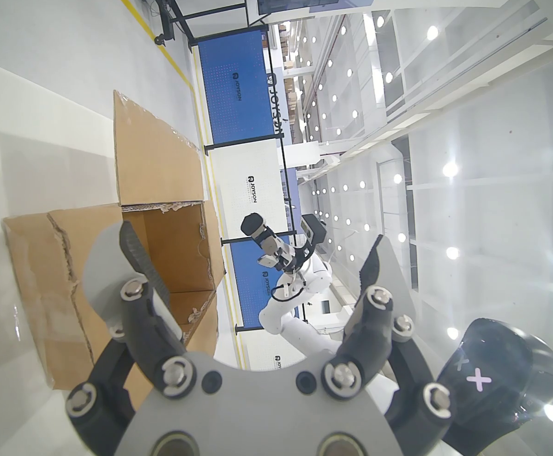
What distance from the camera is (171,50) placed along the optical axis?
2.304 metres

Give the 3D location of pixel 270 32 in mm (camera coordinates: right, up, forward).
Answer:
(-74, 2788, 3008)

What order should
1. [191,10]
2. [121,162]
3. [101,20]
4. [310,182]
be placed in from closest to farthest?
[121,162], [101,20], [191,10], [310,182]

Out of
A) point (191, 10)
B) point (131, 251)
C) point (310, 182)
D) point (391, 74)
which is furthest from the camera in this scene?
point (310, 182)

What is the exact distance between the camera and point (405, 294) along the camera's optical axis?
0.089 meters

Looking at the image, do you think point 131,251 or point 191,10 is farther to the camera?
point 191,10

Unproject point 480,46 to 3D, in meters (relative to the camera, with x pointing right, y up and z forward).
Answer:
(3.041, 2.696, 3.072)

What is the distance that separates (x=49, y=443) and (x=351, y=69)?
7293mm

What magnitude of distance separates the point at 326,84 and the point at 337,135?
5.377ft

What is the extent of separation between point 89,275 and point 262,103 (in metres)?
3.349

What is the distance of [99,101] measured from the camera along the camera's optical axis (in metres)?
1.187

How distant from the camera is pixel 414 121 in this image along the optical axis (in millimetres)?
4557

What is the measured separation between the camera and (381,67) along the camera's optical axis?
15.919ft

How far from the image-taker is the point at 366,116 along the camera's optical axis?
17.679 ft

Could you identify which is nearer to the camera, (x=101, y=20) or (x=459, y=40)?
(x=101, y=20)

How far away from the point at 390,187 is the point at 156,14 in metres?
5.438

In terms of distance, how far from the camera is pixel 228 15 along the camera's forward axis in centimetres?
249.3

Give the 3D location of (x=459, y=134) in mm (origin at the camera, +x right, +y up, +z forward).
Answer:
(3238, 1659, 3909)

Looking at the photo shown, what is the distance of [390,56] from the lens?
4.612 metres

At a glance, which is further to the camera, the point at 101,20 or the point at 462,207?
the point at 462,207

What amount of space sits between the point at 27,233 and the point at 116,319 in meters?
0.269

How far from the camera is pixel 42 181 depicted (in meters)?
0.277

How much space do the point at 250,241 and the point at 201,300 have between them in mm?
2858
